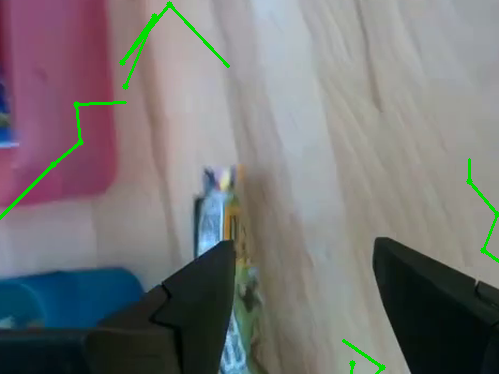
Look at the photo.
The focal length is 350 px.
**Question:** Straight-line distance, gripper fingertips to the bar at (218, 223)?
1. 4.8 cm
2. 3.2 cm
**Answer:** 1. 4.8 cm

